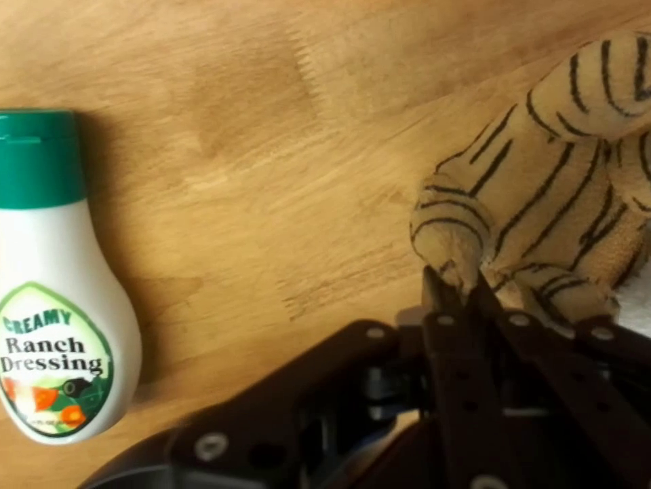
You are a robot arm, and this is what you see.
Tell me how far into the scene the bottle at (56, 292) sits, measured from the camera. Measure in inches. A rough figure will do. 9 in
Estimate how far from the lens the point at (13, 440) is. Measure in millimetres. 299 mm
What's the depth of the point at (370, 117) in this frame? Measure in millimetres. 214 mm
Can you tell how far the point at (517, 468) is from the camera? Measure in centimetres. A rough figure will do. 7 cm
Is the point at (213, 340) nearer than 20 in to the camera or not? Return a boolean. True
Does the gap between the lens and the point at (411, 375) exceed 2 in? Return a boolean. True
